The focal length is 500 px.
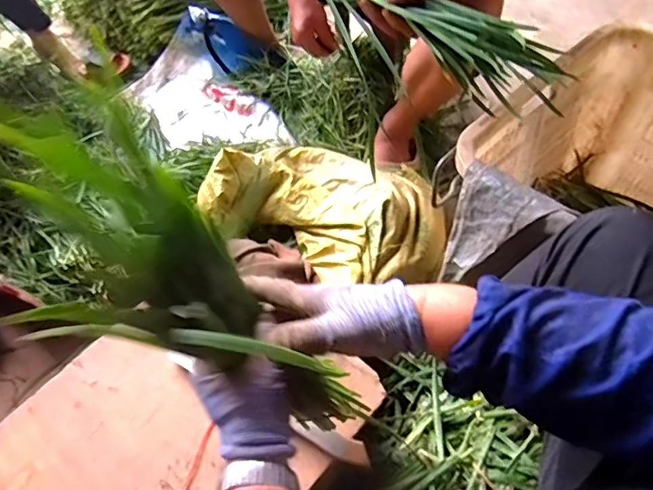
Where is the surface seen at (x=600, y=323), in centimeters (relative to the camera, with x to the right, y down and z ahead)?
(18.7, 5.4, 34.2)

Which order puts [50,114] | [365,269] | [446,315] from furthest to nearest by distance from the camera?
[50,114] → [365,269] → [446,315]

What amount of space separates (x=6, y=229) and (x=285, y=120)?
0.68 m

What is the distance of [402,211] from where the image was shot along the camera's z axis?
825 mm

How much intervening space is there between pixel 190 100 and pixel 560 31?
112.9 cm

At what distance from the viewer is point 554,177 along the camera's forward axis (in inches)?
42.72

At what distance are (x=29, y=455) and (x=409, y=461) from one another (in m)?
0.47

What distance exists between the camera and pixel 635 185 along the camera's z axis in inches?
40.41

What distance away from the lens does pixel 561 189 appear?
1034 mm

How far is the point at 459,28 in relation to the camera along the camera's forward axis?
60.0cm

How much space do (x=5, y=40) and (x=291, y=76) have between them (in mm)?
1121

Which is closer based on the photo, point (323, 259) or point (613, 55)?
point (323, 259)

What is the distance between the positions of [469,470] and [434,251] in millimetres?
363

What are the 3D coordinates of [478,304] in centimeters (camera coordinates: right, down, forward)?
(11.1, 4.4, 36.6)

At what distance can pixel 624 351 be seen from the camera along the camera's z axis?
33.1cm

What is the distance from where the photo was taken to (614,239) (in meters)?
0.47

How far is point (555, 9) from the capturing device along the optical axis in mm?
1531

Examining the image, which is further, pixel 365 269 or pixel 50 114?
pixel 50 114

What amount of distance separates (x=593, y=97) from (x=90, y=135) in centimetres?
119.3

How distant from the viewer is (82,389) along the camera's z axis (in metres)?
0.66

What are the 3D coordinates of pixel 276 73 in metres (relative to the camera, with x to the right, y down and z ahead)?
(-0.129, -0.442, 1.294)

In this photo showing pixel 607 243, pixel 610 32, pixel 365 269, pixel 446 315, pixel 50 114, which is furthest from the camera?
pixel 50 114

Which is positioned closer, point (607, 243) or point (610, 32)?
point (607, 243)
